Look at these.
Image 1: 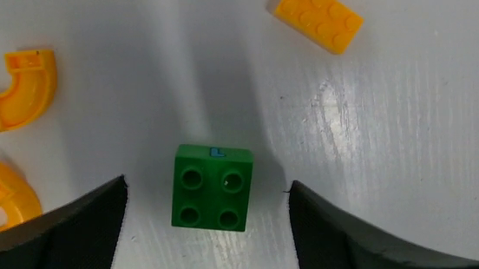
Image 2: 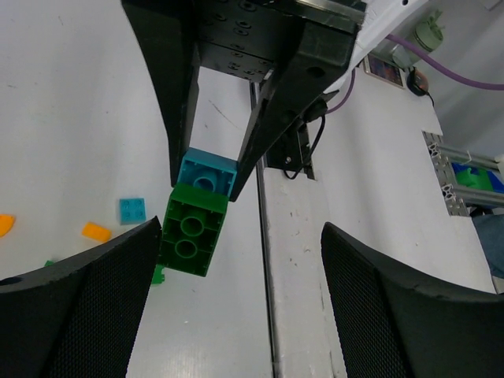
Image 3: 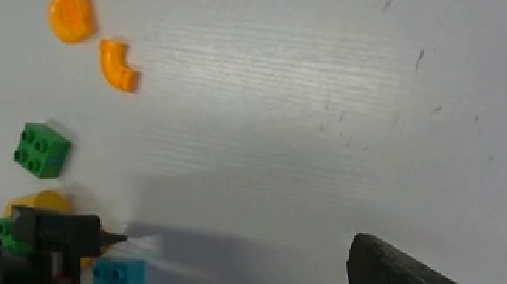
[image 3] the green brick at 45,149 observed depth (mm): 442
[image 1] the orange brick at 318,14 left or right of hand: right
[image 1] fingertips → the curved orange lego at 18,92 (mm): 89
